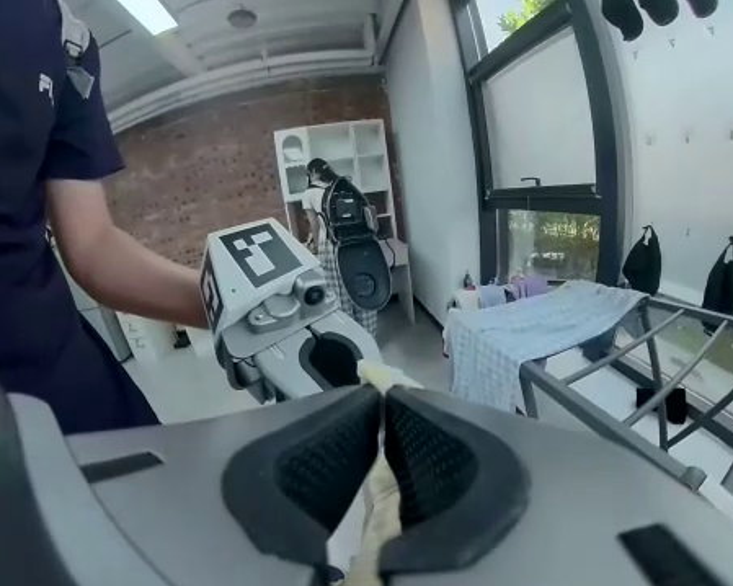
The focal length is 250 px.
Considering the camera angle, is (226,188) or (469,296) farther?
(226,188)

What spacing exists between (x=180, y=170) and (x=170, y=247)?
0.831 m

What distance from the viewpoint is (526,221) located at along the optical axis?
3.953ft

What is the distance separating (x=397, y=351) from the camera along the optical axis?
6.131 ft

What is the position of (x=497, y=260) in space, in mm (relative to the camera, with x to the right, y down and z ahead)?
(923, -220, 1590)

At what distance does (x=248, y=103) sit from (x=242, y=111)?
0.106 meters

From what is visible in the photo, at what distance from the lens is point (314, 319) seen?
0.669 feet

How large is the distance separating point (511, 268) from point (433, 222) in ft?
2.154

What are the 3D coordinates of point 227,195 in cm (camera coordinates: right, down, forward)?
(-143.7, -96.9, 224.1)

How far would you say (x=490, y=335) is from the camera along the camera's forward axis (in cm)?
44.0

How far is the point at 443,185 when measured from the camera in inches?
56.64

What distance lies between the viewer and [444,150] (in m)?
1.362

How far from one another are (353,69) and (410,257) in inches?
79.66

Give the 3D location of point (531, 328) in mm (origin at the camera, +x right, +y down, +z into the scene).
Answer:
(326, 78, 432)

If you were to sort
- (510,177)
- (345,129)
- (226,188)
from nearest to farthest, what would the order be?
1. (510,177)
2. (345,129)
3. (226,188)

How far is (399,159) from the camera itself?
7.346 feet

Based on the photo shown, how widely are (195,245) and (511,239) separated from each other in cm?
295.8

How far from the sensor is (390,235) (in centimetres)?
232.3

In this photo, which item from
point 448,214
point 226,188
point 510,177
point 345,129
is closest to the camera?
point 510,177

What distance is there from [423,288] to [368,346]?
213.8 centimetres

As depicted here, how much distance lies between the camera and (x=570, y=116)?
0.677m

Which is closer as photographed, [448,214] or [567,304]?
[567,304]
